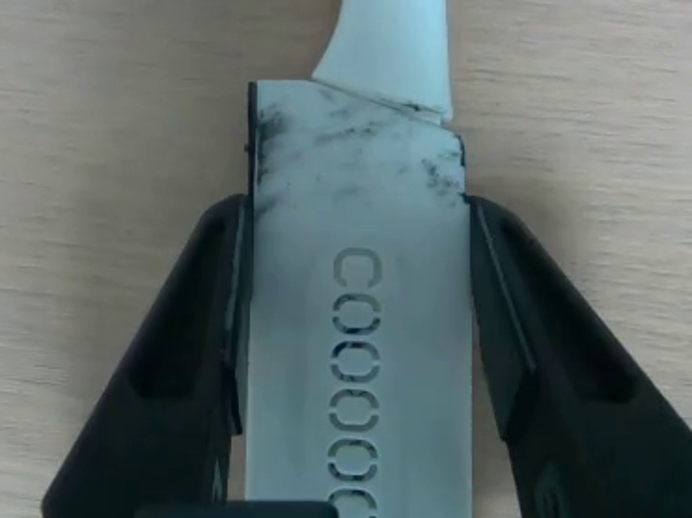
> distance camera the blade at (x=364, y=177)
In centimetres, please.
13.0 centimetres, roughly.
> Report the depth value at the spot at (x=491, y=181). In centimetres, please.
It's roughly 15.4 centimetres from the lens.
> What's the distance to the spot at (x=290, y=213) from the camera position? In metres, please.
0.124 metres.
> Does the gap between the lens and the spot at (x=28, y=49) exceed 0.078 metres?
Yes
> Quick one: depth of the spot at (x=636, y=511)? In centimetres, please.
Maybe 7.4 centimetres.
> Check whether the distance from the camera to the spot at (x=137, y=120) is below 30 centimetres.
Yes
